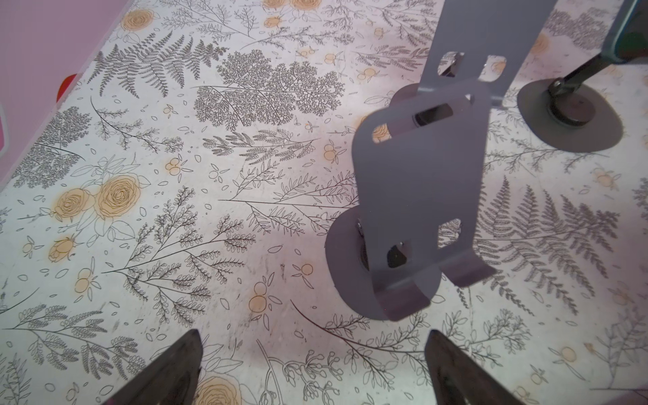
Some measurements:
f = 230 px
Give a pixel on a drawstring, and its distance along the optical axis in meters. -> This image doesn't seem to have a drawstring in it.
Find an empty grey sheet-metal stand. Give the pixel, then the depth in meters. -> 417,196, 0.10 m
